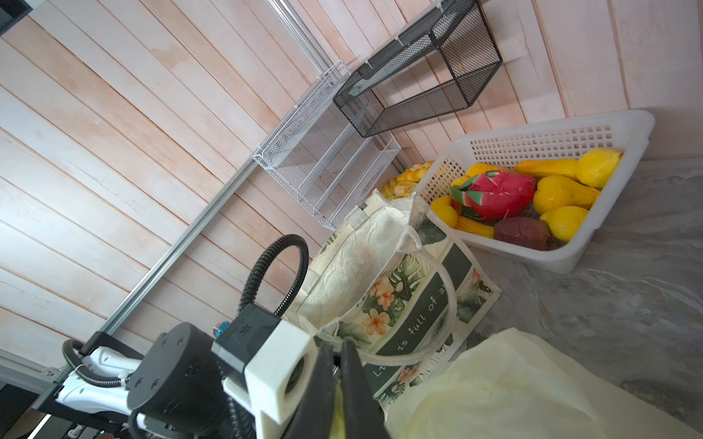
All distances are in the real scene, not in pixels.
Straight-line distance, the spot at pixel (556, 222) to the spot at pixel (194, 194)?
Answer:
0.780 m
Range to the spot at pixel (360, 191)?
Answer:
0.758 m
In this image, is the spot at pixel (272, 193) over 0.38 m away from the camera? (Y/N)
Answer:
Y
